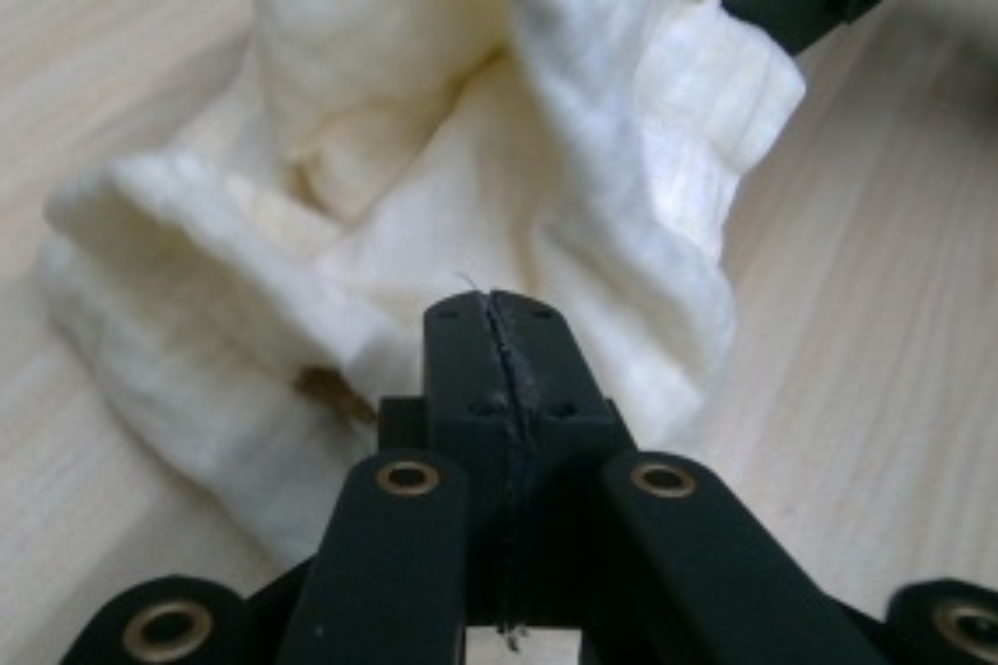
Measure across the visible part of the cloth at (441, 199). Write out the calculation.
Actual span ~ 9.5 cm
Edge pixels: (249, 49), (702, 402)
Span in pixels = sqrt((702 - 249)**2 + (402 - 49)**2) = 574 px
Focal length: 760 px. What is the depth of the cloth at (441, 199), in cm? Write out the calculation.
Distance from the camera = focal length * actual span / span in pixels = 760 * 9.5 / 574 = 12.6 cm
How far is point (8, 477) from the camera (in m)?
0.129
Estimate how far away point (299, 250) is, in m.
0.133
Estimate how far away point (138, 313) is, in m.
0.119
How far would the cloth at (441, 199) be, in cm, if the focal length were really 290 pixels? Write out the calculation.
Distance from the camera = focal length * actual span / span in pixels = 290 * 9.5 / 574 = 4.8 cm
